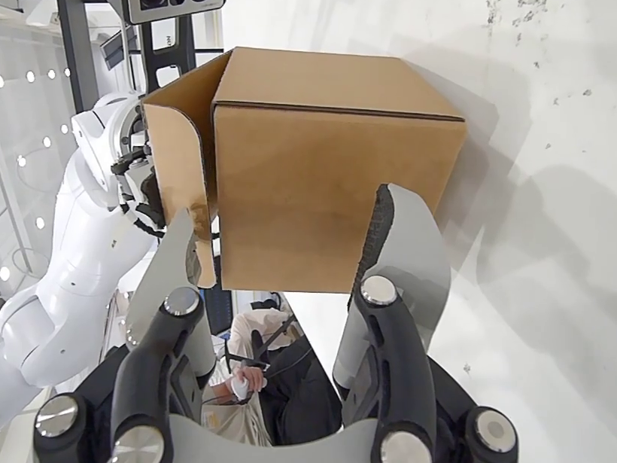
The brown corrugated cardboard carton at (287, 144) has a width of 10.3 cm.
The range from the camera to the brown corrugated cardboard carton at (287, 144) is 11.7 cm.
